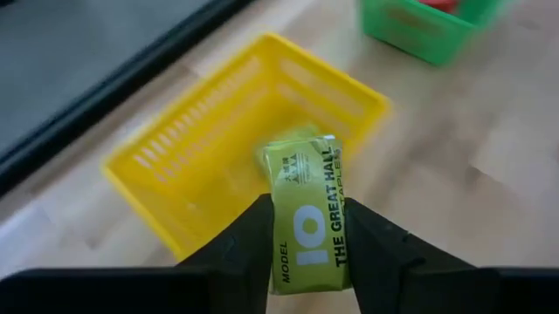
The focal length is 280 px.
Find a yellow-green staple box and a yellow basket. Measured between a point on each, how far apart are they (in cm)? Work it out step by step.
Yellow-green staple box: at (303, 160), depth ~ 9.9 cm
Yellow basket: at (183, 171), depth ~ 22.1 cm
Difference across the image ~ 8.5 cm
Depth difference = 22.1 - 9.9 = 12.2 cm
Distance = sqrt(difference across the image**2 + depth difference**2) = sqrt(8.5**2 + 12.2**2) = 14.9 cm
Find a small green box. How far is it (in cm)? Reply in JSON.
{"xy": [428, 31], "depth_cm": 23.5}
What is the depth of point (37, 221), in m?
0.219
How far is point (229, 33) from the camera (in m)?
0.307
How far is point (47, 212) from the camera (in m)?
0.222
